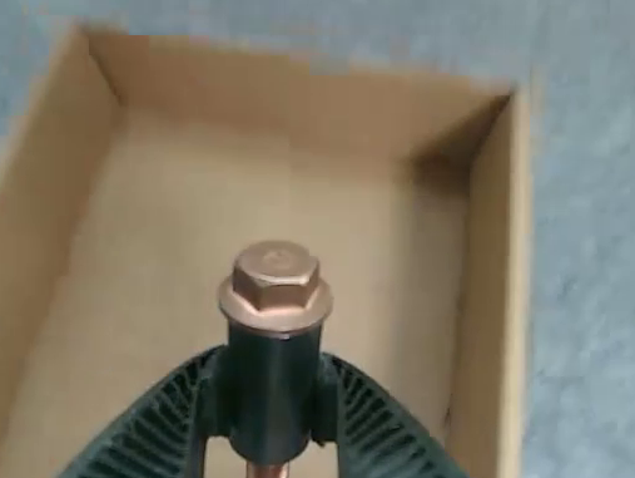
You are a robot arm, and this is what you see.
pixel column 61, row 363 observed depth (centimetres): 19.5
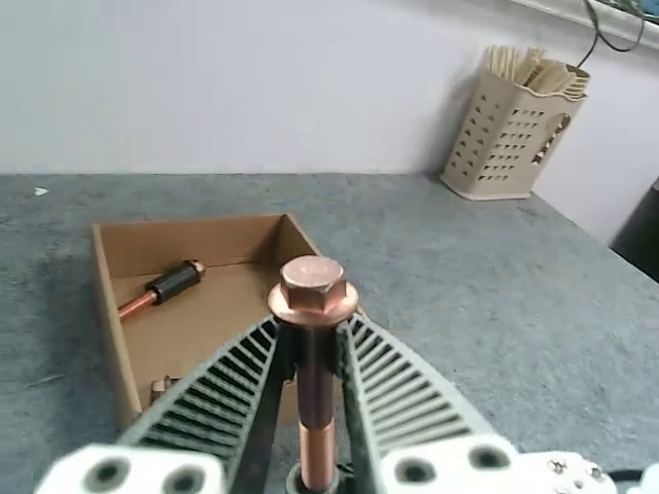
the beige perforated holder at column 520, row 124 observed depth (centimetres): 61.0
